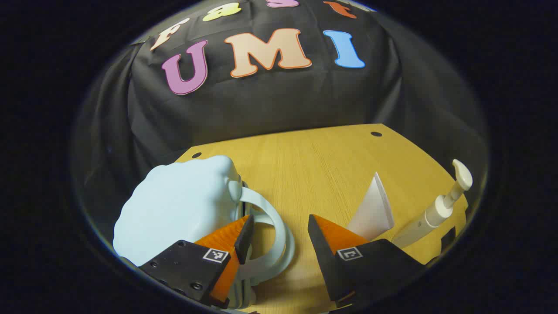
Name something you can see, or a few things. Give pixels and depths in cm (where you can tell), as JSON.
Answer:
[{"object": "white pump bottle", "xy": [437, 209]}, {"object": "white tube", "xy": [374, 206]}, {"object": "pale blue suitcase", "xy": [174, 206]}, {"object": "wooden tabletop", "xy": [305, 165], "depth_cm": 39.7}]

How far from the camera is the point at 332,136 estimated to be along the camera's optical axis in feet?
1.766

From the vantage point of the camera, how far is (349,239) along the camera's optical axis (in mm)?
86

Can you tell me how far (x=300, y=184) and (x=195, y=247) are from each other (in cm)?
29.4

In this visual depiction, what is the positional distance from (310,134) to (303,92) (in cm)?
21.8

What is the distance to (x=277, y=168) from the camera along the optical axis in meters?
0.410

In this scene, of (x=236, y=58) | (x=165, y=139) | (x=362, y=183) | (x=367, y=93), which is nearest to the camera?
(x=362, y=183)

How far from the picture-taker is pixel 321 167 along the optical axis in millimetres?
379

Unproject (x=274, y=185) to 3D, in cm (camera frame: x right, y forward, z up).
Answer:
(-1.2, 34.8, -7.3)

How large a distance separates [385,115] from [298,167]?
670 mm

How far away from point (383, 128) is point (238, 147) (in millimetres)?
716

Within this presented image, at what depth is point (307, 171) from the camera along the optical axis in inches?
14.81

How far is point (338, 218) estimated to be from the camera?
0.231 m

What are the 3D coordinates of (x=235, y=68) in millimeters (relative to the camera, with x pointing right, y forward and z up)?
(-189, 458, 448)

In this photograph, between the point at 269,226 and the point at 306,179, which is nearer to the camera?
the point at 269,226

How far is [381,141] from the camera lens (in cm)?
44.6

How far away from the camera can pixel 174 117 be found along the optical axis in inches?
22.15

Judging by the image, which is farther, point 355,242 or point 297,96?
point 297,96
